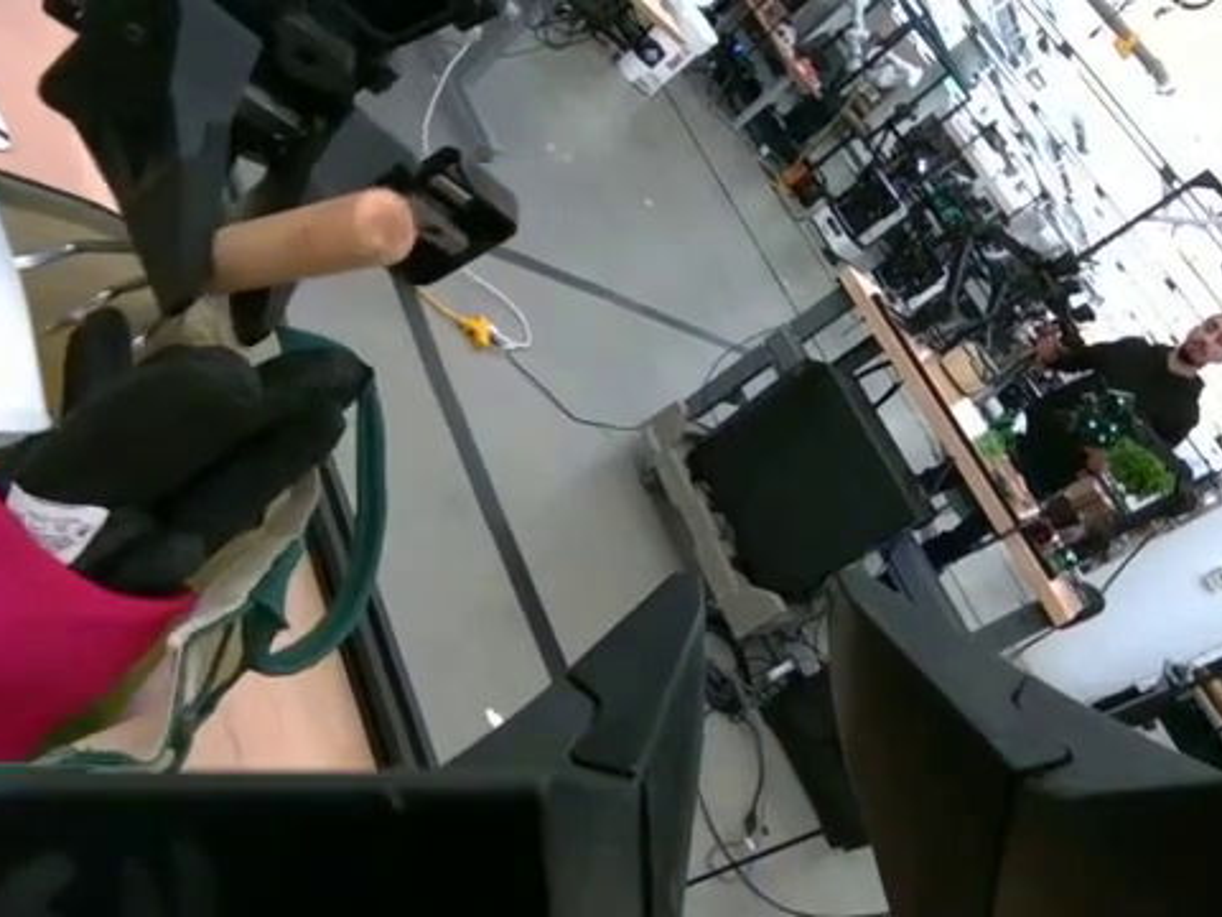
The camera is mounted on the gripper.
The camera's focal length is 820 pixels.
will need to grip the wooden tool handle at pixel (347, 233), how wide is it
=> About 1.6 cm.
